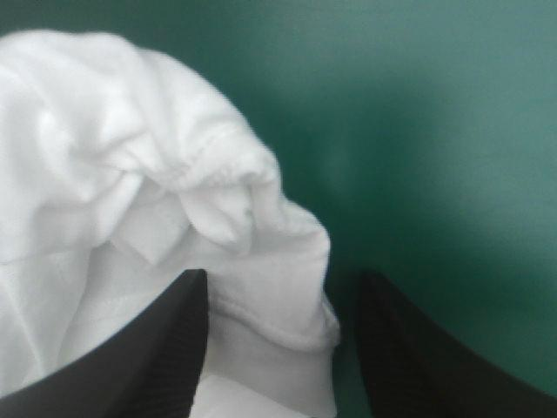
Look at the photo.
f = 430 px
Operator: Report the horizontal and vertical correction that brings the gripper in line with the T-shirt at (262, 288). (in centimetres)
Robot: left by 0.5 cm, up by 0.5 cm
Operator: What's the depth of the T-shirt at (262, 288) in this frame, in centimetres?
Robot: 11.9 cm
